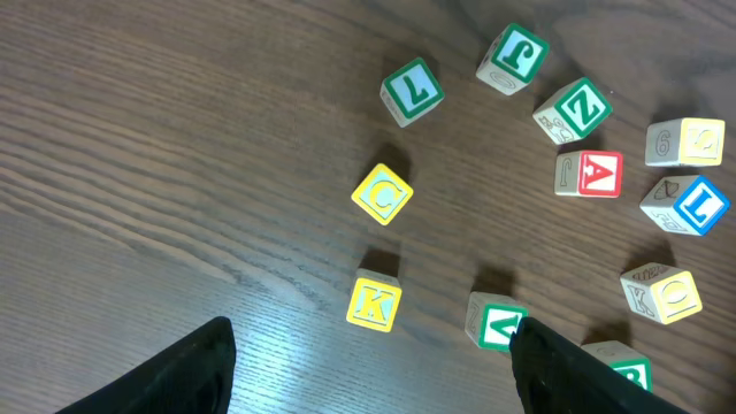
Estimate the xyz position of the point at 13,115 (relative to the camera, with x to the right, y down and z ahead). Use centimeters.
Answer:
(-24.9, -6.4, 25.7)

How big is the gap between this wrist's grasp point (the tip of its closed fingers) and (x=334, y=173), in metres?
0.184

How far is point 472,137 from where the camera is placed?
0.271 metres

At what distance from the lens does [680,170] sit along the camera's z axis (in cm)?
27.9

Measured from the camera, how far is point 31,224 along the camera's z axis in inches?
10.22

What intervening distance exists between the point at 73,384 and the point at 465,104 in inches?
13.63

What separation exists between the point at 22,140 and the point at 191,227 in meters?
0.131

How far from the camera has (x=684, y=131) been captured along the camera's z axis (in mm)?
247

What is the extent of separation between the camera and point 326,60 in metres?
0.265

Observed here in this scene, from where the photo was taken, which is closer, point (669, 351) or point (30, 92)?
point (30, 92)

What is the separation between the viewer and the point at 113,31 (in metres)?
0.259

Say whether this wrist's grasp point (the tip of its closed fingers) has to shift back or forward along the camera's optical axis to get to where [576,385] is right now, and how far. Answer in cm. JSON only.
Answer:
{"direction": "back", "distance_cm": 2.8}

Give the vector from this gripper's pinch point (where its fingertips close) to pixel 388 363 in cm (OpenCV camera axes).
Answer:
(1.3, 8.1, 17.9)

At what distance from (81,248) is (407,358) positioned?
246 millimetres

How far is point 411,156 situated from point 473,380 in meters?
0.172

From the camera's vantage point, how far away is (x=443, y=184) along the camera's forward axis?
272 millimetres

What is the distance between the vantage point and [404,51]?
10.53 inches

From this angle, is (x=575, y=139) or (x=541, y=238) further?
(x=541, y=238)

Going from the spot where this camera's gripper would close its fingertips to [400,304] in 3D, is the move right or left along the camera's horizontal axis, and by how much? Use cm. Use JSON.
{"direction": "right", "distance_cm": 2.2}

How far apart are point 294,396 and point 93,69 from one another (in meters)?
0.273

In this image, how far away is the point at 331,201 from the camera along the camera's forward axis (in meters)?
0.268

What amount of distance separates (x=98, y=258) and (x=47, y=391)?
10.2 centimetres

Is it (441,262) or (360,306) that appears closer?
(360,306)

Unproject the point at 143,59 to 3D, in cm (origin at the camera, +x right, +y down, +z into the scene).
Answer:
(-16.0, -10.4, 26.0)

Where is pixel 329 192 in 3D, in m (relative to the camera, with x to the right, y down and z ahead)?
(-0.030, -0.011, 0.268)
